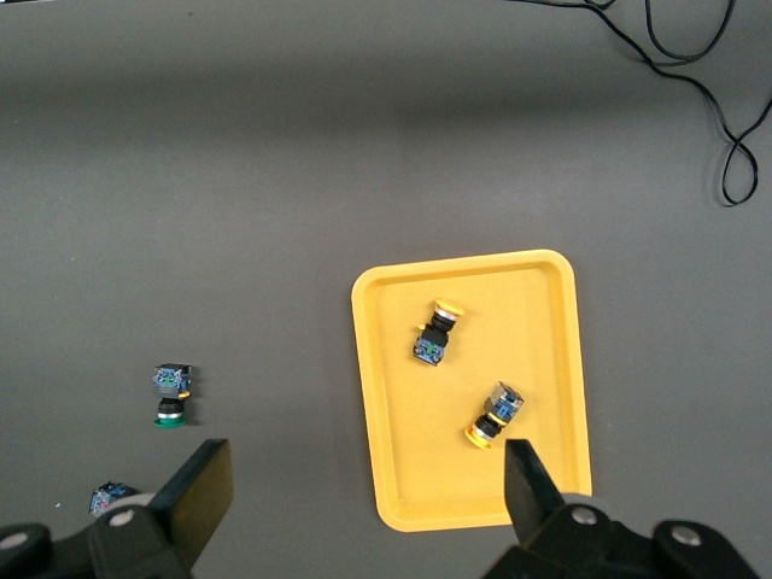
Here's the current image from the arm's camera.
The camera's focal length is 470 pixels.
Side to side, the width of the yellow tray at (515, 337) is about 26.6cm.
